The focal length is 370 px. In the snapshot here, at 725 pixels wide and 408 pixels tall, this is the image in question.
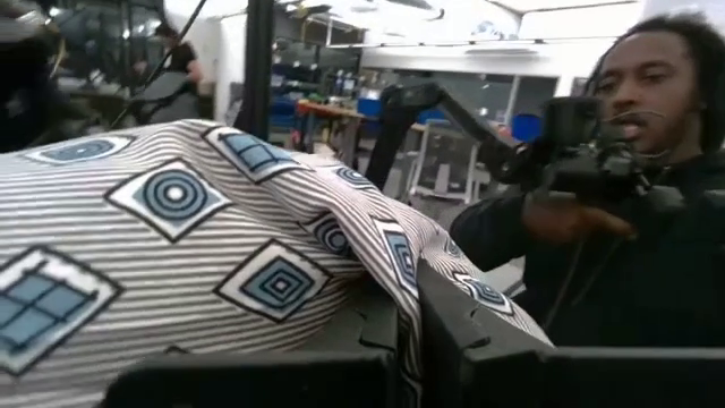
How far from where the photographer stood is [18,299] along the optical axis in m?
0.07

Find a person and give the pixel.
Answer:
(646, 170)

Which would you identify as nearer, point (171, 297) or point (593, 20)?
point (171, 297)

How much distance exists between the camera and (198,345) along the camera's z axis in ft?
0.27

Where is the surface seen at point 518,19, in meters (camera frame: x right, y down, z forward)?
(2.003, -2.472, 4.777)

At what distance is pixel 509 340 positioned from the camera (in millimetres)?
60

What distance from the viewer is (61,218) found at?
0.08 meters

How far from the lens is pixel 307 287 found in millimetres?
91

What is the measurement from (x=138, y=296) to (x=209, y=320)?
16 millimetres

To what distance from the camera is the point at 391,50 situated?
518.6 centimetres

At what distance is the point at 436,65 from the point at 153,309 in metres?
5.56

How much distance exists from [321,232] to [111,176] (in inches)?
2.11

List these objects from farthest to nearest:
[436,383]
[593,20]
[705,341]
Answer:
1. [593,20]
2. [705,341]
3. [436,383]

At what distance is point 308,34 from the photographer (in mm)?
4830

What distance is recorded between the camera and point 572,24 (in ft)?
14.78

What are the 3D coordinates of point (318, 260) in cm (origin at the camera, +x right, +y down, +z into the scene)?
(-1.2, 1.3, 9.3)

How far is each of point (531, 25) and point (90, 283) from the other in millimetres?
5683
